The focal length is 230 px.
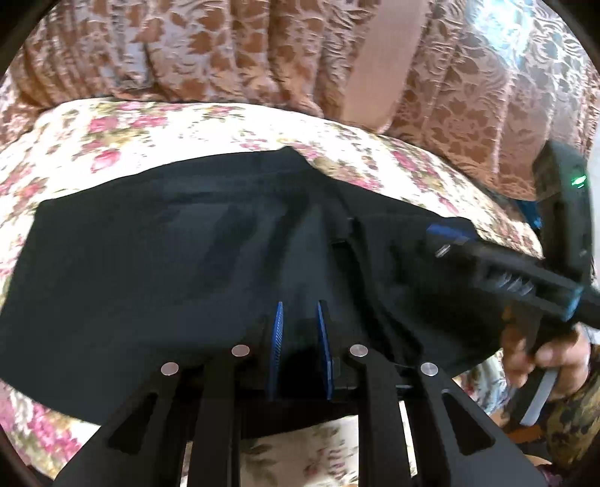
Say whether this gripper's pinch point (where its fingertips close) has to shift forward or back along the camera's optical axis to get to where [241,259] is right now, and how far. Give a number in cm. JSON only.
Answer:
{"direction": "forward", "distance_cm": 3.4}

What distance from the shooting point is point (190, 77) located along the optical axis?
0.316 metres

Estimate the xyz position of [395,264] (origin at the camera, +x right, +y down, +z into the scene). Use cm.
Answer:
(8.2, 1.1, 18.7)

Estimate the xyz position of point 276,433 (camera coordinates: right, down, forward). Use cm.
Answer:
(-1.5, 11.2, 11.0)

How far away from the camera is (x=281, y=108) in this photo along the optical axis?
0.445m

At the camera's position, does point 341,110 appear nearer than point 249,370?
No

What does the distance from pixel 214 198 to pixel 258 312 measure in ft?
0.337

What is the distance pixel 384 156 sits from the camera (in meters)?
0.405

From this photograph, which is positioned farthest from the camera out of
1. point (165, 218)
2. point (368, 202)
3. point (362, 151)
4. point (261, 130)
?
point (362, 151)

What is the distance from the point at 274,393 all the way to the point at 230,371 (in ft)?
0.054

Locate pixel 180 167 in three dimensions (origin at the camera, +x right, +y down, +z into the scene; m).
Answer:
(-0.111, -0.077, 0.184)

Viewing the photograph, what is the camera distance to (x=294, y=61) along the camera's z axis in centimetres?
32.6

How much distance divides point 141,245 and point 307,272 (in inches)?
5.14

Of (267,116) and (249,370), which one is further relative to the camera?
(267,116)

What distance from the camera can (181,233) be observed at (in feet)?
0.531

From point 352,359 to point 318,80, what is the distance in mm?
529

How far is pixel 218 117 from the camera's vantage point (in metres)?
0.325

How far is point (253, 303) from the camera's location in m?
0.149

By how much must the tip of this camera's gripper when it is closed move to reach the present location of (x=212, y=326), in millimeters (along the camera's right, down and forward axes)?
(-55, 13, 2)

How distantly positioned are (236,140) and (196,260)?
21.5cm

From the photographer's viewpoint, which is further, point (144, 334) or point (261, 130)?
point (261, 130)

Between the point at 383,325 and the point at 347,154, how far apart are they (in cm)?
29.7

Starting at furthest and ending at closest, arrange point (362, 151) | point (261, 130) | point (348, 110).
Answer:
1. point (348, 110)
2. point (362, 151)
3. point (261, 130)

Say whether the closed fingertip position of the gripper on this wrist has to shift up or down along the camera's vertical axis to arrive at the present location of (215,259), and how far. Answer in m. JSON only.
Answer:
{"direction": "up", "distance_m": 0.029}

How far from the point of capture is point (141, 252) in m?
0.145

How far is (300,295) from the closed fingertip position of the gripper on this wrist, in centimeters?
3.0

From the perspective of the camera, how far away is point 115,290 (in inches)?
4.84
